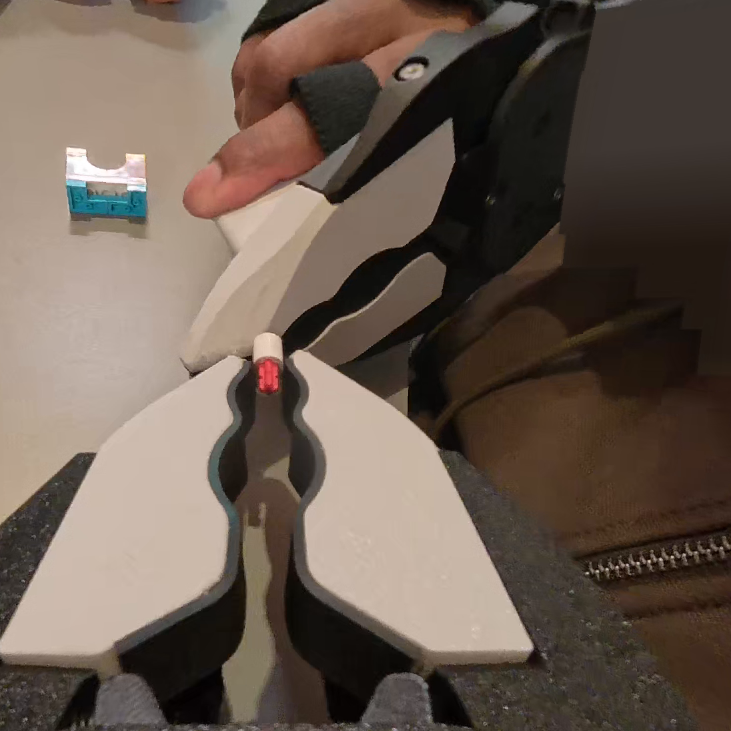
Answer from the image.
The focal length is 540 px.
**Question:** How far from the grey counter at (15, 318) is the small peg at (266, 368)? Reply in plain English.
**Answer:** Best guess: 11.6 cm.

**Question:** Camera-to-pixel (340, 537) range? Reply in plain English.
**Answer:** Its depth is about 7.7 cm.

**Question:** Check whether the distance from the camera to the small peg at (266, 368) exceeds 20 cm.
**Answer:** no

